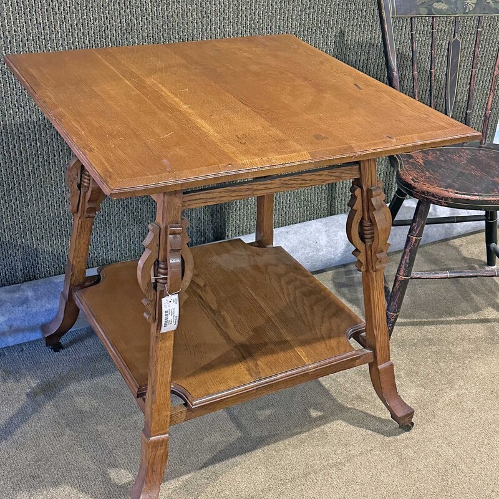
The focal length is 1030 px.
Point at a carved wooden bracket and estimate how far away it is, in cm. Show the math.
Location: (165, 269)
Edges: (149, 322), (184, 218)
Apparent size = √((184 - 149)² + (322 - 218)²) = 110 px
Actual size ≈ 19.8 cm
Depth = focal length × actual size / apparent size = 1030 × 19.8 / 110 = 185.4 cm
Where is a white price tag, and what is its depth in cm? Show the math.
Location: (169, 313)
Edges: (166, 332), (171, 294)
Apparent size = √((171 - 166)² + (332 - 294)²) = 38 px
Actual size ≈ 6.9 cm
Depth = focal length × actual size / apparent size = 1030 × 6.9 / 38 = 187.0 cm
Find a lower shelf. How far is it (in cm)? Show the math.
Location: (229, 324)
Edges: (90, 322), (359, 329)
Apparent size = √((359 - 90)² + (329 - 322)²) = 269 px
Actual size ≈ 58.2 cm
Depth = focal length × actual size / apparent size = 1030 × 58.2 / 269 = 222.8 cm
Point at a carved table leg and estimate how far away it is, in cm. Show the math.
Location: (373, 267)
Edges: (362, 161), (401, 426)
Apparent size = √((401 - 362)² + (426 - 161)²) = 268 px
Actual size ≈ 54.7 cm
Depth = focal length × actual size / apparent size = 1030 × 54.7 / 268 = 210.2 cm
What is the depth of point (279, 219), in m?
2.902
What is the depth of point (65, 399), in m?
2.357
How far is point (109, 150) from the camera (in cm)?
177.7
